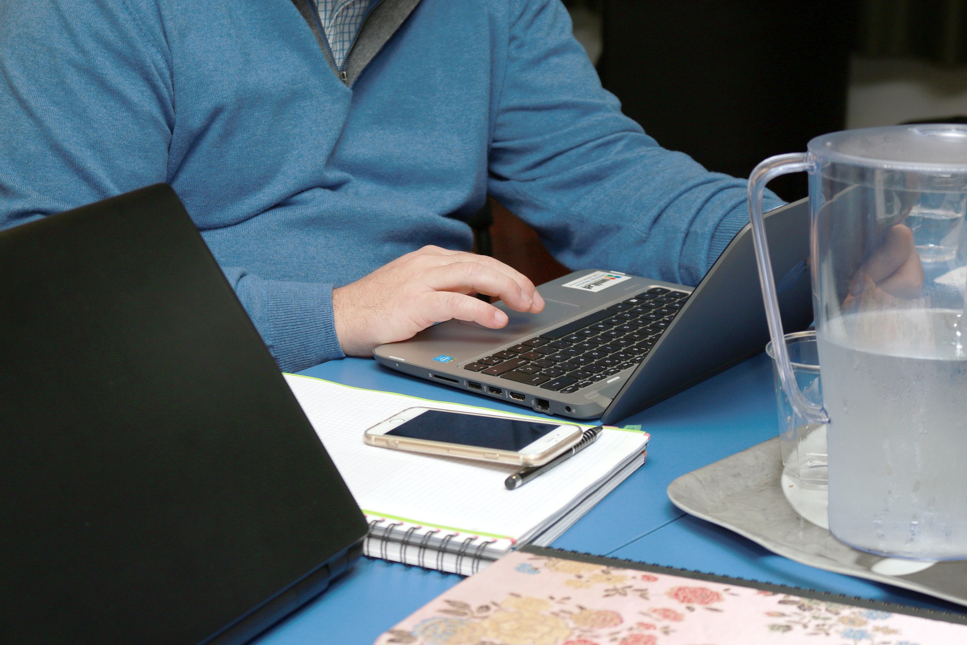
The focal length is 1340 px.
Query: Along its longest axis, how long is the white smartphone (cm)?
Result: 14.2 cm.
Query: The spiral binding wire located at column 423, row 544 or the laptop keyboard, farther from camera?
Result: The laptop keyboard.
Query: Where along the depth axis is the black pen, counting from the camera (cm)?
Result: 88.2 cm.
